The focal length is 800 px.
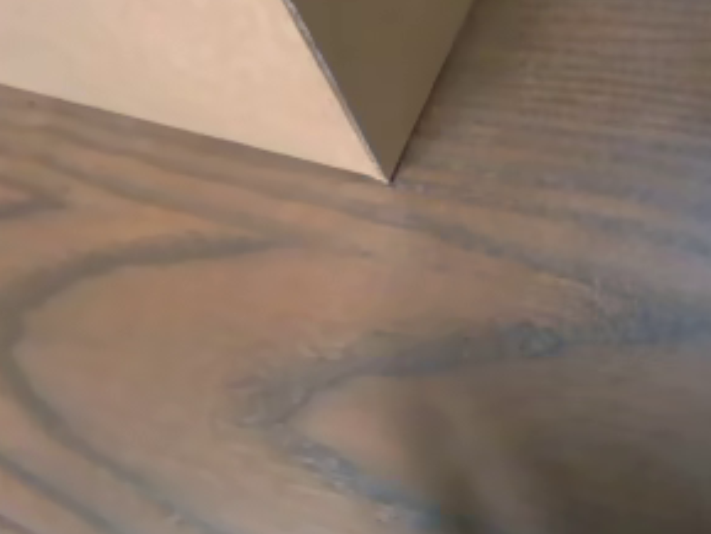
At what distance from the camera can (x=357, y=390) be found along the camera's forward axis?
0.198 m

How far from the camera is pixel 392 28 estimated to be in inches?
7.89

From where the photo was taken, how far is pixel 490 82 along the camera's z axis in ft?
0.736

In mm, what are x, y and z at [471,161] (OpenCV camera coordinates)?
(31, -29, 216)

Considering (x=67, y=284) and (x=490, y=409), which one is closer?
(x=490, y=409)

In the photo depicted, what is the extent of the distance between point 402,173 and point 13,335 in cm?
12.6

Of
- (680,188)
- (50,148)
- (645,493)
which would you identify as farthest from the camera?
(50,148)

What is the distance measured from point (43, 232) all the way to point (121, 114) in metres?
0.047

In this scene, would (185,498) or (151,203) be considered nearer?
(185,498)

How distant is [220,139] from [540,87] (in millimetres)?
97

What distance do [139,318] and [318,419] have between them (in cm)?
6.4

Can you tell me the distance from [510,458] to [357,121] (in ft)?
0.289

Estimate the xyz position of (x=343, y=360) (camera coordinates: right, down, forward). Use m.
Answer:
(-0.003, 0.023, 0.202)

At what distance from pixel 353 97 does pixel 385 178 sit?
3.2 centimetres

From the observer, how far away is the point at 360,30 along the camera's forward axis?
188 millimetres

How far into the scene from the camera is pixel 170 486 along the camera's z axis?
20.3 cm

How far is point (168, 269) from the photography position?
23.1 cm

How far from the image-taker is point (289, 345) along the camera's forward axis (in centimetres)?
20.9

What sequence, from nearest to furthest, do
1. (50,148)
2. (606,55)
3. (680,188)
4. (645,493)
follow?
(645,493) → (680,188) → (606,55) → (50,148)

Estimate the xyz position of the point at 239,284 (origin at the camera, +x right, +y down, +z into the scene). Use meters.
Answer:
(-0.032, 0.005, 0.222)

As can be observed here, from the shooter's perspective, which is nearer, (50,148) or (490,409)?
(490,409)

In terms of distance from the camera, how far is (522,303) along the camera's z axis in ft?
0.638

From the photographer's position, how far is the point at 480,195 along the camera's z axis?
0.690 feet
